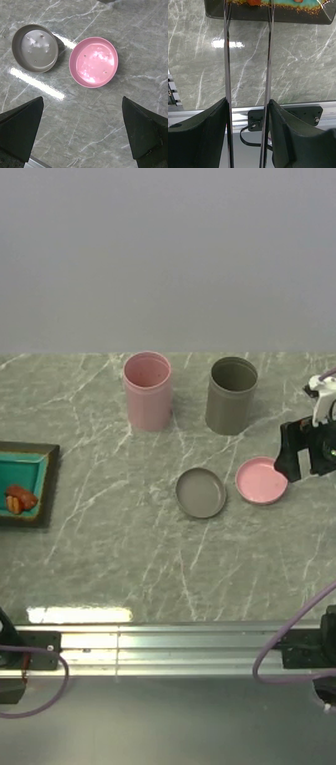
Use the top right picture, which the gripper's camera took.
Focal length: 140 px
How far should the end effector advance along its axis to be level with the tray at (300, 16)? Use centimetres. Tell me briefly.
Around 14.8 centimetres to go.
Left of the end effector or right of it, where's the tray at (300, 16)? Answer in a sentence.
I'd say right.
